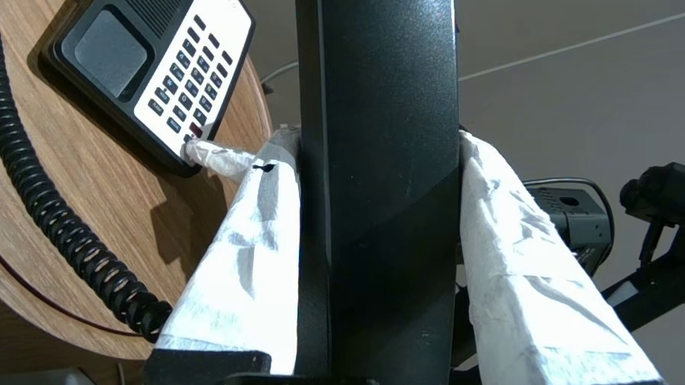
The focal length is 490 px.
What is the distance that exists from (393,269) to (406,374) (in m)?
0.03

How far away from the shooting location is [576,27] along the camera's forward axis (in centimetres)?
94.3

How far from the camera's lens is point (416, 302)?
131mm

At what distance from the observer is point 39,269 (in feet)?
1.03

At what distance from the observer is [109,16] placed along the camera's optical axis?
0.36 meters

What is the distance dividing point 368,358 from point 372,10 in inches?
3.52

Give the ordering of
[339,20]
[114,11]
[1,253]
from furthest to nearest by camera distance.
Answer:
[114,11]
[1,253]
[339,20]

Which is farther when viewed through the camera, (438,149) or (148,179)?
(148,179)

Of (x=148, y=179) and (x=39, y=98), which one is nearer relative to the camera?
(x=39, y=98)

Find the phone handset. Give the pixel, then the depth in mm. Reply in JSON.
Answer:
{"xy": [376, 79], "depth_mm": 122}

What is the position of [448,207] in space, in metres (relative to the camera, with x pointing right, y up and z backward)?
(0.028, -0.004, -0.129)

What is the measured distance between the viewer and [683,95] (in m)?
0.86

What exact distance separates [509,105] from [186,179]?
0.76m

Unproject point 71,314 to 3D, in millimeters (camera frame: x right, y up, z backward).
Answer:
(-182, -82, -331)

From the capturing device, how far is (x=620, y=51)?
0.94m

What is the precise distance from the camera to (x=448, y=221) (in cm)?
12.9

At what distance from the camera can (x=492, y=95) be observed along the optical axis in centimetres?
104.4
